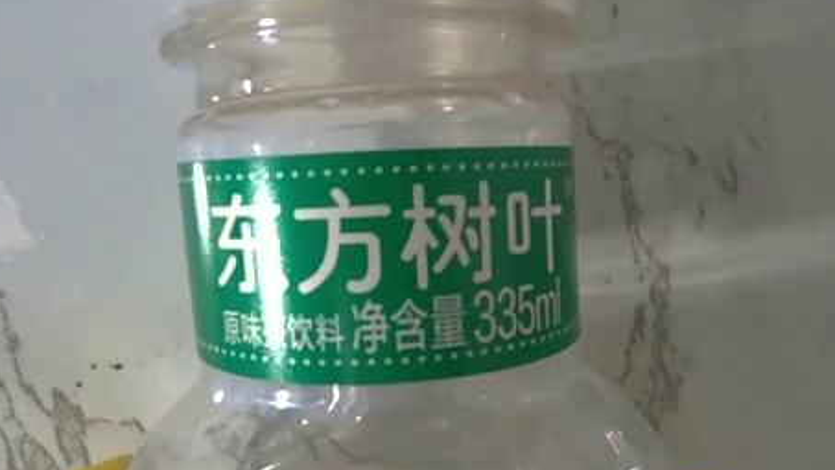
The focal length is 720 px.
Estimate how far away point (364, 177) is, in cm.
6.9
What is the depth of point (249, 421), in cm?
7.3
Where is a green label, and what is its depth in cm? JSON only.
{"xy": [362, 266], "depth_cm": 6.9}
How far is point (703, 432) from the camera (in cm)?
11.4
